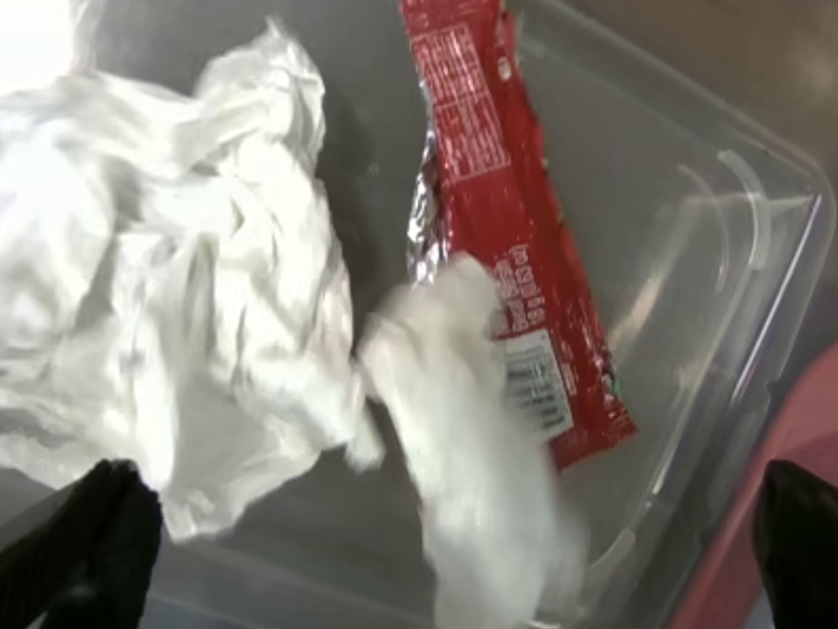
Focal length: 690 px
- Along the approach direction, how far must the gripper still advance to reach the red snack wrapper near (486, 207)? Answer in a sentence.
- The gripper's remaining advance to be level with the red snack wrapper near (486, 207) is 3.7 inches.
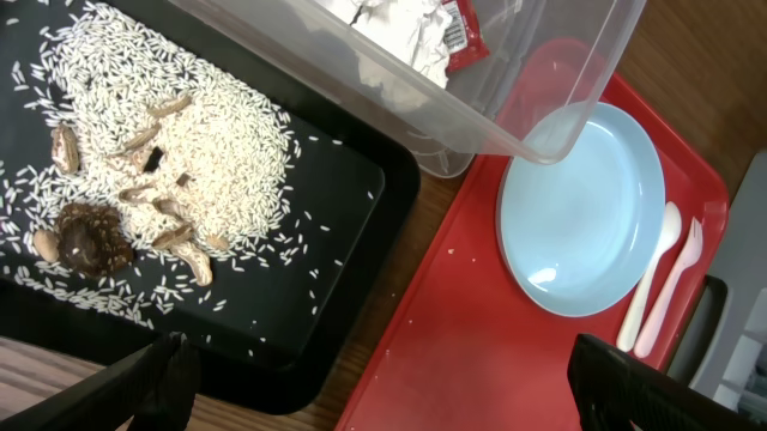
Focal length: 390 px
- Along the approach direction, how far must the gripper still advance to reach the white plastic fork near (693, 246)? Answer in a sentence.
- The gripper's remaining advance to be level with the white plastic fork near (693, 246) is 10.9 inches.
